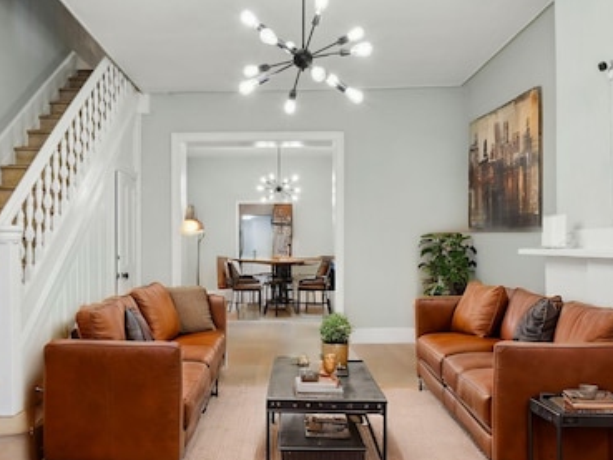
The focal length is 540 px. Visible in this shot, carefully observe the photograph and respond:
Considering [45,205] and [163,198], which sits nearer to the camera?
[45,205]

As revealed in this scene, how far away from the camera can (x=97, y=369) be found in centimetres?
270

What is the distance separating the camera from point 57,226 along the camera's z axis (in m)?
3.96

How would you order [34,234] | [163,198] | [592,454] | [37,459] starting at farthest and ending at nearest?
[163,198], [34,234], [37,459], [592,454]

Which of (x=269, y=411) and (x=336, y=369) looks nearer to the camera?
(x=269, y=411)

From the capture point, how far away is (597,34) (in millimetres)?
3390

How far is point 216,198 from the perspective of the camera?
38.0ft

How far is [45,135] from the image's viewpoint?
5608mm

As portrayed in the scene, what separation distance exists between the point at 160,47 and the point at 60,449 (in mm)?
4128

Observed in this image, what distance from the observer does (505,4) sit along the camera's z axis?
4.66m

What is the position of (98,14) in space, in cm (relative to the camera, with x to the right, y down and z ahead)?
(-183, -190, 480)

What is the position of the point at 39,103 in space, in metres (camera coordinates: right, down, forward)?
(-2.92, -1.37, 5.90)

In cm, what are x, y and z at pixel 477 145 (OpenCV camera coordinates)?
(204, -100, 646)

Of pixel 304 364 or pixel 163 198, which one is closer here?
pixel 304 364

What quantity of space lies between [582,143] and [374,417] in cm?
239

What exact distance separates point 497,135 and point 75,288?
443 centimetres

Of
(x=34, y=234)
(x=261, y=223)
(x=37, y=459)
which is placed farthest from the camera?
(x=261, y=223)

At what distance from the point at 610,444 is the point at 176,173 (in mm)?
5717

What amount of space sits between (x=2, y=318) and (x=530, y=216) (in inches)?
170

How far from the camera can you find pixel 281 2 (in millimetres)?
4613

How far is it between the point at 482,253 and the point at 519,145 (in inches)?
63.9

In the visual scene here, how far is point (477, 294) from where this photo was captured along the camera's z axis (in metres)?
4.57

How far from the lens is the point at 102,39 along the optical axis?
17.6 feet
